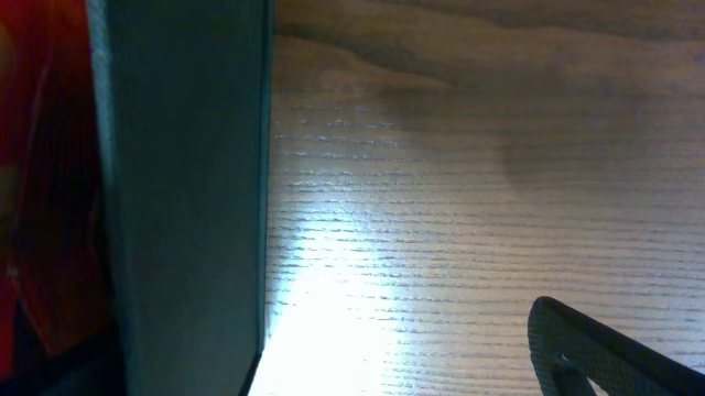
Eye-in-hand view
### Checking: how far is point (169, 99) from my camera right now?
7 centimeters

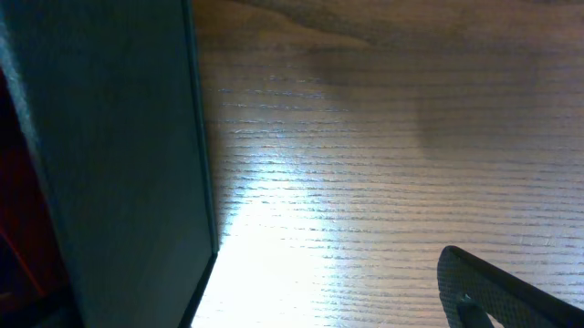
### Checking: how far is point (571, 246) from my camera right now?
14 centimeters

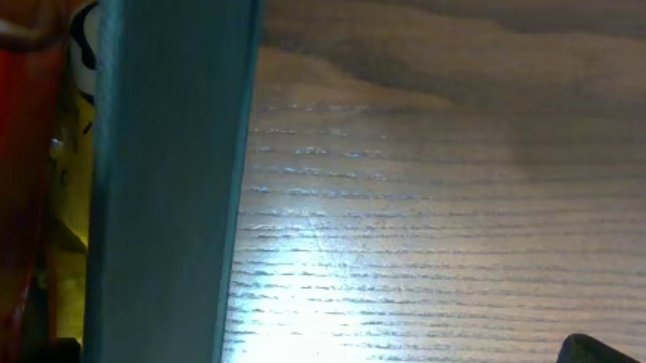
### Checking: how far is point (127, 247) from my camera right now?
8 centimeters

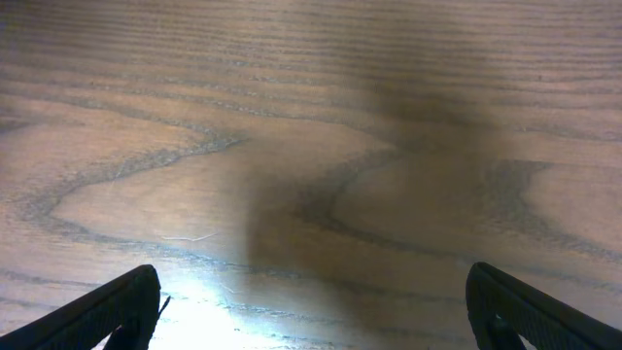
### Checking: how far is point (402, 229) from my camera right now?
16 centimeters

